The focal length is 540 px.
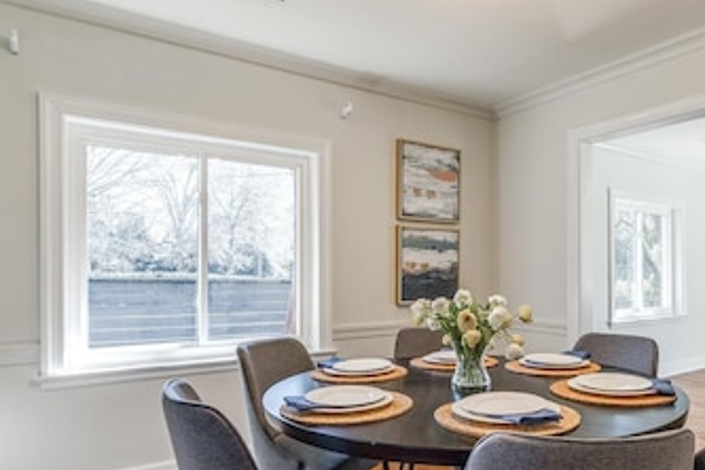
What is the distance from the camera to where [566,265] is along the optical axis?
3587mm

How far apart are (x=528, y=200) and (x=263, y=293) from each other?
2.02m

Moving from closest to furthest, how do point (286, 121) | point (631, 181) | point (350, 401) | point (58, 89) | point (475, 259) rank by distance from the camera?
1. point (350, 401)
2. point (58, 89)
3. point (286, 121)
4. point (475, 259)
5. point (631, 181)

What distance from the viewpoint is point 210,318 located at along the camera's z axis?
10.8ft

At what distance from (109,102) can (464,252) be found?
246 cm

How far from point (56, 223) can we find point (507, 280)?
2910 millimetres

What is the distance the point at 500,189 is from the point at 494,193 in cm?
6

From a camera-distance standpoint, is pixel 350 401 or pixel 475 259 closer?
pixel 350 401

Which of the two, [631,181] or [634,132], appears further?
[631,181]

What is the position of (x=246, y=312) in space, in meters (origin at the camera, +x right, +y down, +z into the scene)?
(-0.61, 0.48, 3.42)

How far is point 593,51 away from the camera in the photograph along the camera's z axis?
123 inches

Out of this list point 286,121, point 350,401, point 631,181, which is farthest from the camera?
point 631,181

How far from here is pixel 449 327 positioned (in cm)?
173

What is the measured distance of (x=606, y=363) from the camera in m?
2.25

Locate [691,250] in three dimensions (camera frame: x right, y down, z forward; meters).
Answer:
(4.03, 0.18, 5.90)

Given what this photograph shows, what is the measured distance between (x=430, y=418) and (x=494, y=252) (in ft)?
9.82

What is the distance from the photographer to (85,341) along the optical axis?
118 inches

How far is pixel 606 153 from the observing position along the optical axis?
5314 mm

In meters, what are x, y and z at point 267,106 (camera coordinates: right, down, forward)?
(-0.47, -0.75, 3.44)

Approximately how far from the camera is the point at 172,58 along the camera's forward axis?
321 centimetres

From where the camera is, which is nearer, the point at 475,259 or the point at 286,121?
the point at 286,121

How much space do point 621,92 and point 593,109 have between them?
220mm

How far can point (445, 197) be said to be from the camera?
401cm
